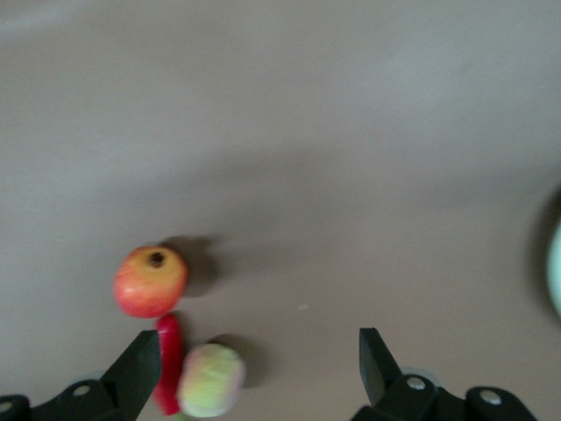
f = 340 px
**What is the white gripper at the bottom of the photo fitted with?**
The gripper is black, and it has silvery screws.

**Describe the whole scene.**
A plain greyish surface fills the view, with a small cluster of produce-like objects at the lower left: a round red-and-yellow fruit, a red chili-like item and a pale green and pink rounded item. Two black gripper fingers reach in from the bottom edge. Part of a pale turquoise object shows at the right edge.

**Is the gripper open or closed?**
It is open.

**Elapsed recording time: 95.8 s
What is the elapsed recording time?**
95.8 s

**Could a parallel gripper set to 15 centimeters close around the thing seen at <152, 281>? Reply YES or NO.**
YES

